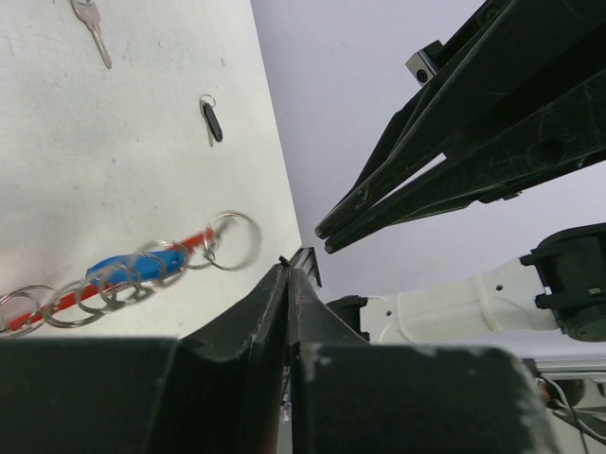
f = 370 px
Q: How far off is point x=248, y=14 from whoever took this picture (centimetres)?
A: About 61.6cm
Q: How far off is point x=397, y=31 from whoever took this picture (centimetres)?
A: About 64.1cm
Q: How far off is point x=446, y=186 from whoever took this picture (centimetres)?
A: About 12.4cm
Q: How far off is point x=474, y=22 from whoever took this picture (centimetres)?
A: About 14.3cm
Q: How far off is point x=303, y=131 from whoever took this picture (centimetres)?
A: About 72.5cm
Q: How far off is point x=444, y=240 from whoever took this picture (centimetres)?
A: About 72.2cm
Q: For this image, determine the depth of point x=465, y=304. Give it in centimetres.
A: About 39.1cm
Q: Please determine how far apart point x=465, y=304 and point x=474, y=22 are. Give it in centimetres.
A: About 31.2cm
